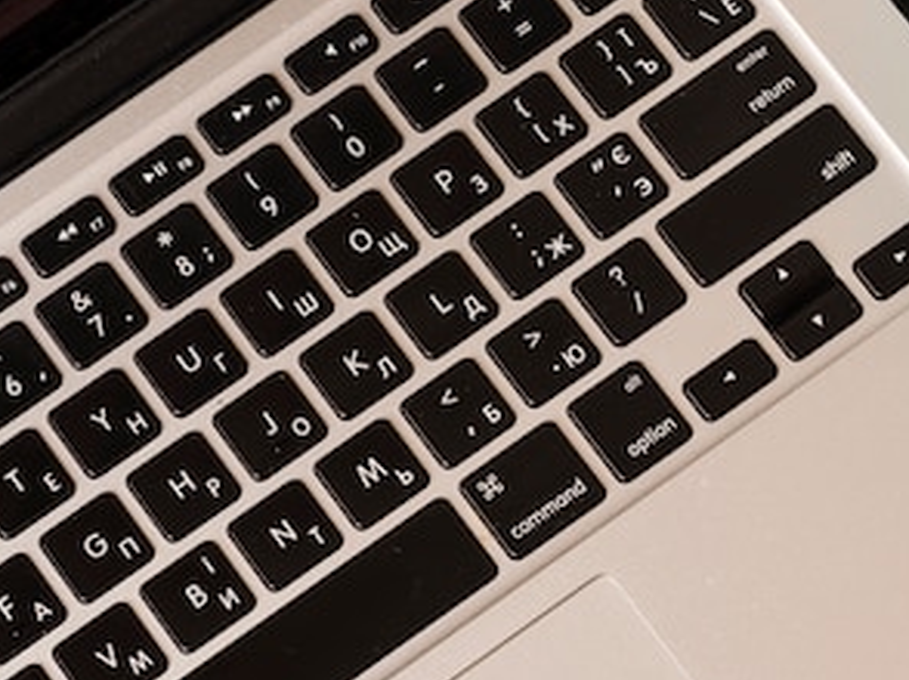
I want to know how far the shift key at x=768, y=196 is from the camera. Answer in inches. 23.9
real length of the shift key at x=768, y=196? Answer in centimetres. 3.8
